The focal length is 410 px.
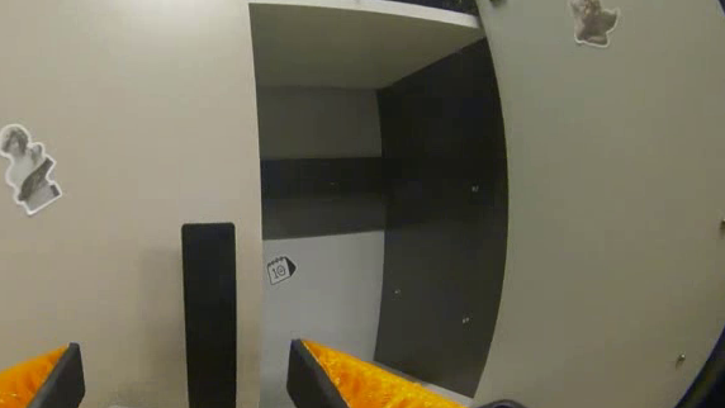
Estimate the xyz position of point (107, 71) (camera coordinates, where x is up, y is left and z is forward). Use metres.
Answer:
(0.096, 0.153, 0.202)

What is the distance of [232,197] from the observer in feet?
0.800

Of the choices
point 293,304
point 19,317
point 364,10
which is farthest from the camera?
point 293,304

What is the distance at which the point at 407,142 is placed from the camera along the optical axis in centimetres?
54.4

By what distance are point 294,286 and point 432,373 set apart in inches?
9.58

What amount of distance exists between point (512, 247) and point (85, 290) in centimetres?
34.8

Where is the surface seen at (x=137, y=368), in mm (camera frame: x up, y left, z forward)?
(-130, 136, 220)

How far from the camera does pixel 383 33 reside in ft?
1.217

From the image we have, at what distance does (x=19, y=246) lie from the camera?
17.9 centimetres

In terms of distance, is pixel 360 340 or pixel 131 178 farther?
pixel 360 340

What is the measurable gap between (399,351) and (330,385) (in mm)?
480

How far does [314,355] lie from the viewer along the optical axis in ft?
0.472

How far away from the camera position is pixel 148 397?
0.736ft

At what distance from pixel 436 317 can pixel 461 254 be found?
0.336ft

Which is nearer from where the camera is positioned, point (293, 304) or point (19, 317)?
point (19, 317)

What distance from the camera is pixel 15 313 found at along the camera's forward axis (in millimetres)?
178

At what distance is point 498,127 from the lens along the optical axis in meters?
0.374

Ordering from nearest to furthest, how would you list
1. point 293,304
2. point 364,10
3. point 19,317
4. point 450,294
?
1. point 19,317
2. point 364,10
3. point 450,294
4. point 293,304

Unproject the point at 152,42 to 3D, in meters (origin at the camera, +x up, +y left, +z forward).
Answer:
(0.120, 0.128, 0.216)

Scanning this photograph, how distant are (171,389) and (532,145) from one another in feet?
1.149

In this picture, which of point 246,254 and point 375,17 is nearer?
point 246,254

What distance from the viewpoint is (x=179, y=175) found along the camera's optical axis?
228 mm

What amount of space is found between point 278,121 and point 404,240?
258 millimetres
